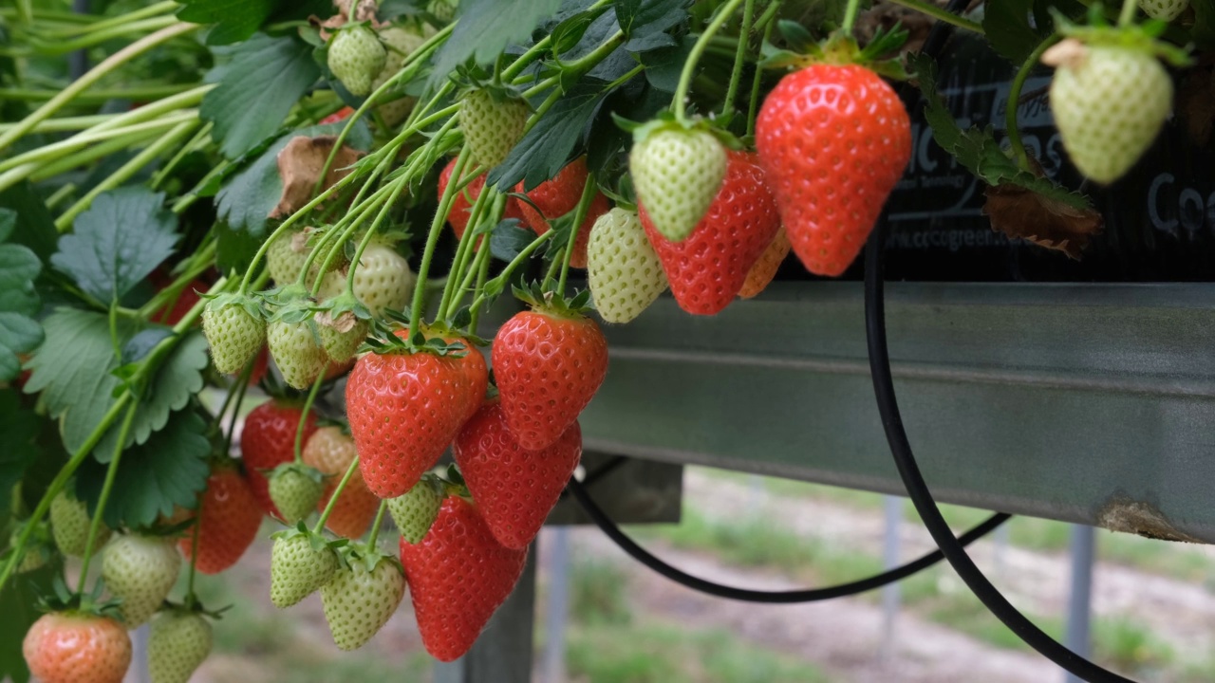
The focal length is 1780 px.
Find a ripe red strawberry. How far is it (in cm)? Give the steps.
Location: (831, 156)
Opposite edges: (824, 273), (838, 64)
Span in the image = sqrt((838 - 824)**2 + (273 - 64)**2) = 209 px
True span ~ 4.9 cm
Depth = focal length * true span / span in the image = 1780 * 4.9 / 209 = 41.7 cm
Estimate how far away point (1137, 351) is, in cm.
50.7
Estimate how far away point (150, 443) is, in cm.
73.7
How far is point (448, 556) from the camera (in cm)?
58.9
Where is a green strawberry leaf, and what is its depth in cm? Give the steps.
Location: (981, 145)
Opposite edges: (909, 64), (1085, 208)
Span in the image = sqrt((1085 - 909)**2 + (208 - 64)**2) = 227 px
True span ~ 6.7 cm
Depth = focal length * true span / span in the image = 1780 * 6.7 / 227 = 52.5 cm
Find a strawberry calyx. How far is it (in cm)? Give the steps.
Location: (838, 50)
Opposite edges: (764, 47), (897, 52)
Span in the image = sqrt((897 - 764)**2 + (52 - 47)**2) = 133 px
True span ~ 3.2 cm
Depth = focal length * true span / span in the image = 1780 * 3.2 / 133 = 42.8 cm
